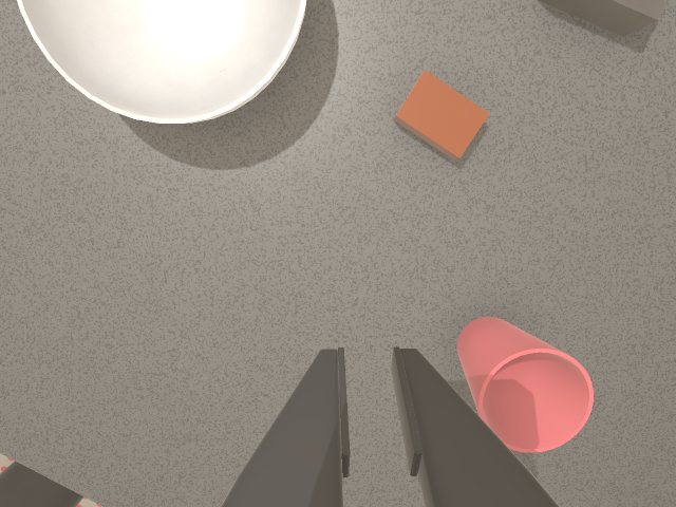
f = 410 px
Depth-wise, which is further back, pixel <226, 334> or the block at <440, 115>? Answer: Pixel <226, 334>
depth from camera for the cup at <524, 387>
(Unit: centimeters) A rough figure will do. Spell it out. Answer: Thirty-five centimetres
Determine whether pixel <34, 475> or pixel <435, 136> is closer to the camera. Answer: Pixel <435, 136>
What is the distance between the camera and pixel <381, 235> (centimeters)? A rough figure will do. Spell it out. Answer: Thirty-six centimetres
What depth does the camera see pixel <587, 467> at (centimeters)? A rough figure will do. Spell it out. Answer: Forty-one centimetres
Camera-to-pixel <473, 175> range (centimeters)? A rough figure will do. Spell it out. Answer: Thirty-five centimetres
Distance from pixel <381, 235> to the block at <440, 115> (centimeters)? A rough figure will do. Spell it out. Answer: Eleven centimetres
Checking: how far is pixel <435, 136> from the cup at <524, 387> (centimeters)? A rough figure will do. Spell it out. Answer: Twenty-two centimetres
